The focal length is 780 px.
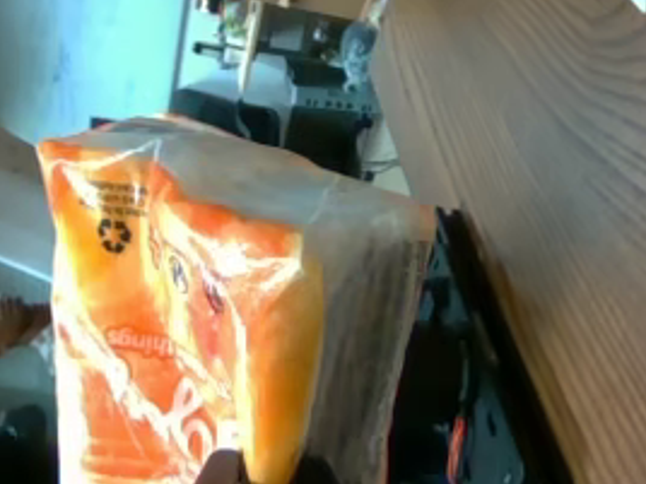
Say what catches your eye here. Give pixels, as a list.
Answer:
- packet (189, 359)

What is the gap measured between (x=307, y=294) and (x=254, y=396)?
1.3 centimetres

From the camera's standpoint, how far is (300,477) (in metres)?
0.086

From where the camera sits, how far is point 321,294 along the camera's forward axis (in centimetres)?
9.4

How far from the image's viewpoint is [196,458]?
117mm

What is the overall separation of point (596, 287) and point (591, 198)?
0.167ft

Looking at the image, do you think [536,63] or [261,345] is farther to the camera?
[536,63]

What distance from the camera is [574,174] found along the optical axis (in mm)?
452

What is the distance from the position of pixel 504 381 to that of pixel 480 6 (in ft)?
1.081

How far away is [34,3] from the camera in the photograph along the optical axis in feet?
10.828

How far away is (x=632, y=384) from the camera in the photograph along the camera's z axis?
0.369 metres

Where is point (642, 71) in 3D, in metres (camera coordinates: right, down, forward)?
(0.161, -0.087, 0.401)

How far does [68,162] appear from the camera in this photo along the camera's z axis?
0.126m

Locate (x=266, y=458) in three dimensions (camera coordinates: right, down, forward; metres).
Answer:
(-0.007, 0.025, 0.091)

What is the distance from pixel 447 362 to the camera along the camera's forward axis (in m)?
0.491

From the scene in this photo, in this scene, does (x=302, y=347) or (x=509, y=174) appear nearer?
(x=302, y=347)

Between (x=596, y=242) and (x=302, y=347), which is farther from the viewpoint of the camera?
(x=596, y=242)

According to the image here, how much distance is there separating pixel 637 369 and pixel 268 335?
0.316 metres
